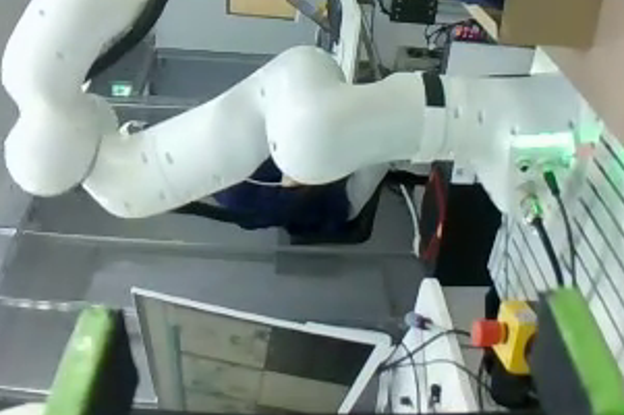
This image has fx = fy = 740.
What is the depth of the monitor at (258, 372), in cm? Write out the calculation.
True size ≈ 31.1 cm
Opposite edges: (146, 347), (346, 393)
Size in pixels = sqrt((346 - 146)^2 + (393 - 347)^2) = 205 px
Distance from the camera = focal length * true size / size in pixels = 740 * 31.1 / 205 = 112.3 cm
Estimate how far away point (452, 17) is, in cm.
249.9
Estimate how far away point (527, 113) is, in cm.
88.2
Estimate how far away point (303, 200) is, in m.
2.837
